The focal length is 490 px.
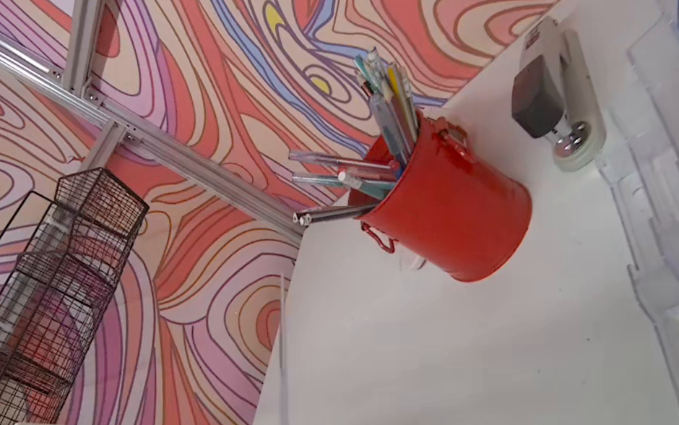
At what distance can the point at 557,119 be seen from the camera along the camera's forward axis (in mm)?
378

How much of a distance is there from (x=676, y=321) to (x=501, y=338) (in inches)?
4.53

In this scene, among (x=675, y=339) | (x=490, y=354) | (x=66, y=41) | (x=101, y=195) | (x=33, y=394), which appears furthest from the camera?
(x=66, y=41)

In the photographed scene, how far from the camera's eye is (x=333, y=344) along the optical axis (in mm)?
590

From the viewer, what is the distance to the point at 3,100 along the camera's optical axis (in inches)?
28.70

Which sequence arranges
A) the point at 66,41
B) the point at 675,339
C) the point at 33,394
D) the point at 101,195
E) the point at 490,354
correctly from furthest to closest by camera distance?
the point at 66,41 → the point at 101,195 → the point at 33,394 → the point at 490,354 → the point at 675,339

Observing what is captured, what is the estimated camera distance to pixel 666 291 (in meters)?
0.29

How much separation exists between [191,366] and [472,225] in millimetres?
509

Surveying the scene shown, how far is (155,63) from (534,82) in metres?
0.57

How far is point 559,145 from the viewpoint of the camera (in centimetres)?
40.6

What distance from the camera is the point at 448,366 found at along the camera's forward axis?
1.319 ft

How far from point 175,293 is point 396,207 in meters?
0.50

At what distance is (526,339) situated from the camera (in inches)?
13.81

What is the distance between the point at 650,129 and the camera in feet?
1.18

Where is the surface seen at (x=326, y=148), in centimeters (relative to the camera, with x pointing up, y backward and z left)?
(9.1, -79.4, 2.8)

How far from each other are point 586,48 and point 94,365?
67.3cm

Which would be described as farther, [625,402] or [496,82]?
[496,82]

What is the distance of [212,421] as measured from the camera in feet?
2.28

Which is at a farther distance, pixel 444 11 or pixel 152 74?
pixel 152 74

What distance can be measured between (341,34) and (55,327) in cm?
53.0

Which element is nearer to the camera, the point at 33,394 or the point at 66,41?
the point at 33,394

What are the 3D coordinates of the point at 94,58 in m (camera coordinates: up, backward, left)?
(0.229, -0.757, 0.396)

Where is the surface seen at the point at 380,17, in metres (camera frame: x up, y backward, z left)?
(0.217, -0.630, -0.043)
